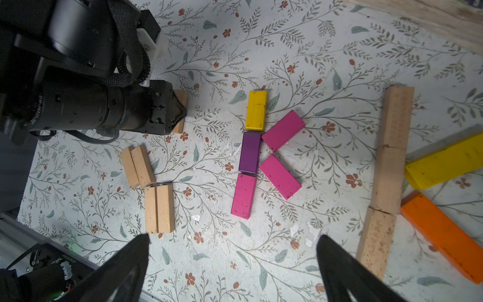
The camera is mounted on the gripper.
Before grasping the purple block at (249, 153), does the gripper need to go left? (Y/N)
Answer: N
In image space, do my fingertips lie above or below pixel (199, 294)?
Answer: above
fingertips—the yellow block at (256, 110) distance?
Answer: approx. 21.1 centimeters
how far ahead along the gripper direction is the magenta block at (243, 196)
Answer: approx. 14.0 centimeters
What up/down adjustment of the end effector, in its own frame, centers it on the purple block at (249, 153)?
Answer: 3.8 centimeters down
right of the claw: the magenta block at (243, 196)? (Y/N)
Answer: Y
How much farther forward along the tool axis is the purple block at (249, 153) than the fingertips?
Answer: approx. 17.4 centimeters
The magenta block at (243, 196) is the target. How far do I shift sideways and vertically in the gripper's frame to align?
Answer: 1.3 centimeters to the right, 9.1 centimeters down
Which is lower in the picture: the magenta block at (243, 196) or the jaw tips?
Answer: the jaw tips
